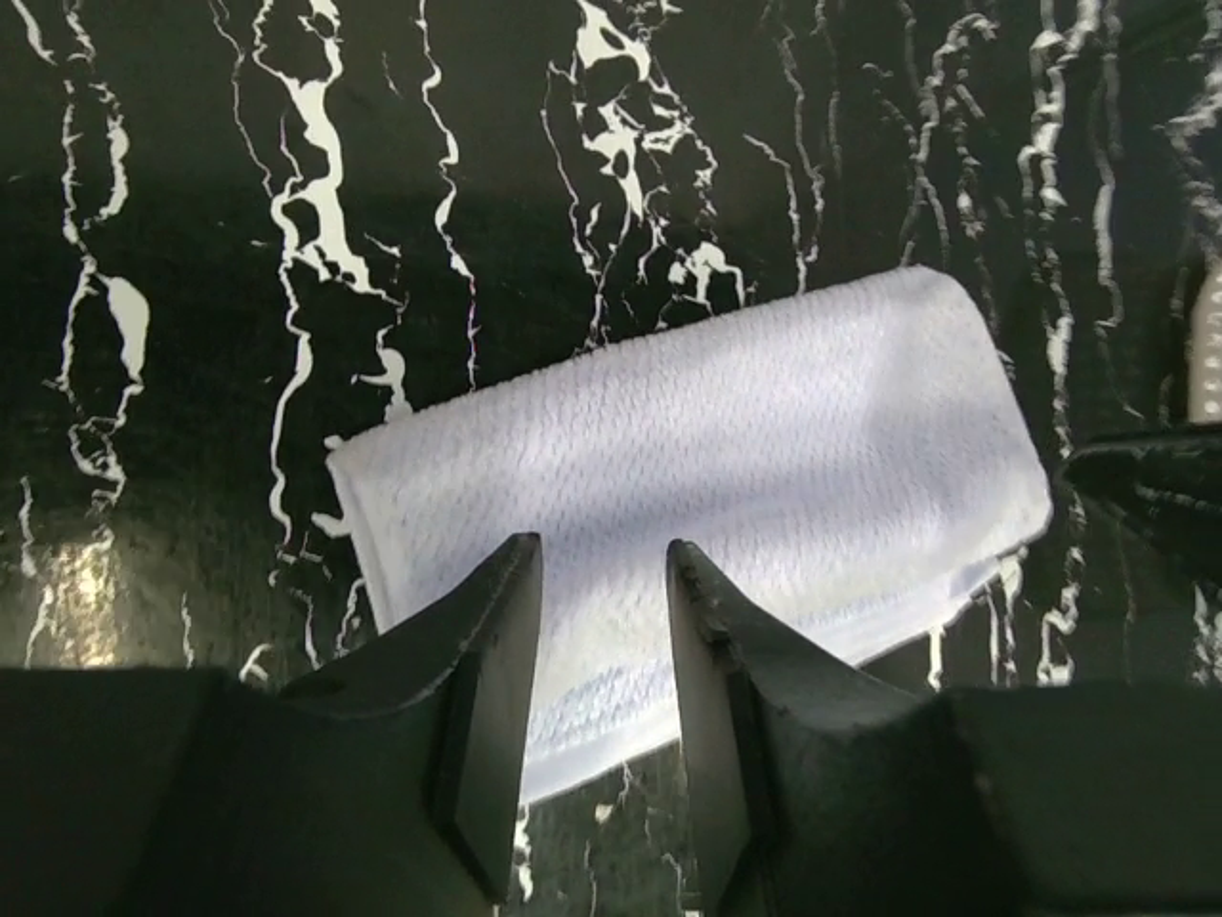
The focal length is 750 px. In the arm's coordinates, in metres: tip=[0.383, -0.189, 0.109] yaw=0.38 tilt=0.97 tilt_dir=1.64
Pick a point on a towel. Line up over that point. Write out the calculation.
Towel: pixel (829, 438)
Going straight down, the gripper lands at: (481, 535)
Gap right in the image ≈ 0.115 m
Gap up in the image ≈ 0.034 m
Image right, in the arm's axes = (cos(yaw), sin(yaw)) = (cos(0.38), sin(0.38)) = (0.929, 0.371)
Image up, in the arm's axes = (-sin(yaw), cos(yaw)) = (-0.371, 0.929)
Move = gap right * image right + gap up * image up = 0.115 * (0.929, 0.371) + 0.034 * (-0.371, 0.929) = (0.094, 0.074) m
Goal = tip + move = (0.383, -0.189) + (0.094, 0.074) = (0.477, -0.115) m
Distance to move = sqrt(0.094^2 + 0.074^2) = 0.120 m
Lined up before moving (within 0.02 m)? 0.120 >= 0.02, so no
